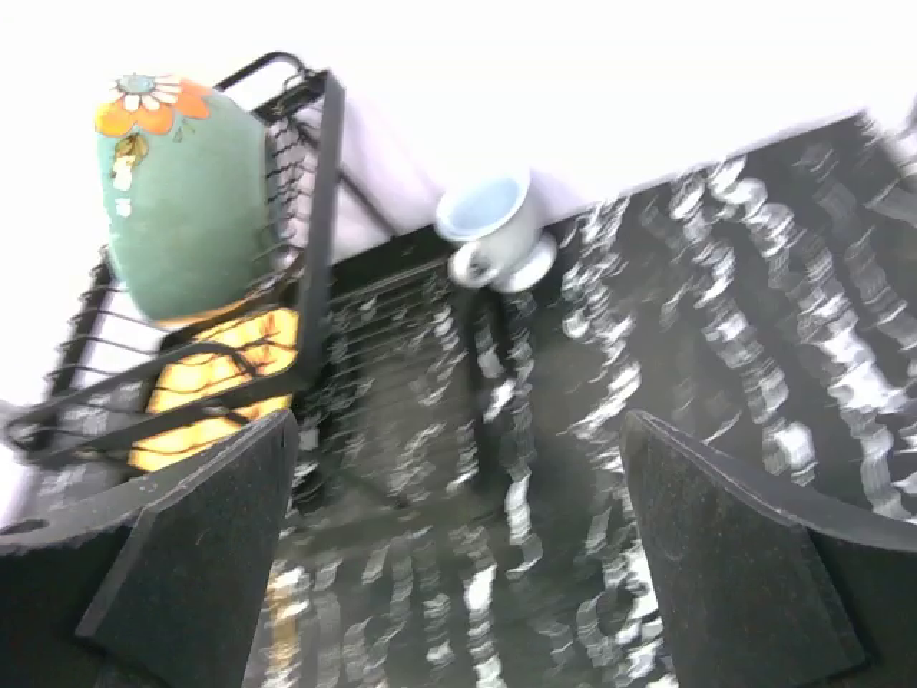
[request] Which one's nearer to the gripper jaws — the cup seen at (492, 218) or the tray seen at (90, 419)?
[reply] tray
